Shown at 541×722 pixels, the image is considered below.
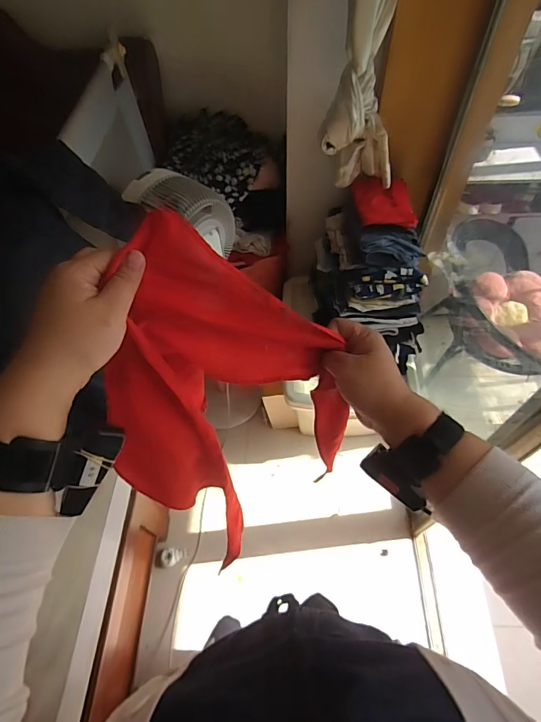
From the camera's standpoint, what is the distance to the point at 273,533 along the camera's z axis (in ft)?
4.612

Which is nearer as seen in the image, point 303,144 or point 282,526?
point 303,144

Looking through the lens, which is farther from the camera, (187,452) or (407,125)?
(407,125)

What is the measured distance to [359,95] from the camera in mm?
920

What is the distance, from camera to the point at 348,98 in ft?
3.008

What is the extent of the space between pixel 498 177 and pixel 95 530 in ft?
5.514

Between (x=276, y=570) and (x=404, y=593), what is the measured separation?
42.8cm

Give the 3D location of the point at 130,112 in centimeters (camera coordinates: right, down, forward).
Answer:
(-39.6, -70.4, 111.4)

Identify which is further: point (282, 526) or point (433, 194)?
point (282, 526)

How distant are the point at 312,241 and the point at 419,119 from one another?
1.623 ft

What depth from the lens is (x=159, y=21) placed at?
1.224 m

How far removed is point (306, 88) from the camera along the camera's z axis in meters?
1.089

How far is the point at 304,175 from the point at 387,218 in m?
0.357

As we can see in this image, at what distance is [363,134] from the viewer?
38.87 inches

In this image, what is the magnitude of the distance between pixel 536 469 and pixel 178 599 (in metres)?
1.511

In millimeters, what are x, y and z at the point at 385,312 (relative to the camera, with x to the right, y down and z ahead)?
(351, -148, 1195)

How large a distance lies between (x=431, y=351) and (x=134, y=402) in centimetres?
117.1

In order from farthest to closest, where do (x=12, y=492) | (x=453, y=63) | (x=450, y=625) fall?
1. (x=450, y=625)
2. (x=453, y=63)
3. (x=12, y=492)

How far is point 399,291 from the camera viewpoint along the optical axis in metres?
1.127

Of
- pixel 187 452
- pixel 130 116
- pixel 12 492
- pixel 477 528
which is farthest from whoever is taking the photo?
pixel 130 116

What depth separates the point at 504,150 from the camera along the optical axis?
1.402 m

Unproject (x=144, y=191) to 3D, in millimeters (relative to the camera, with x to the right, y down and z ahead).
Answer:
(-297, -400, 926)

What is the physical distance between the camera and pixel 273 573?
1.344m
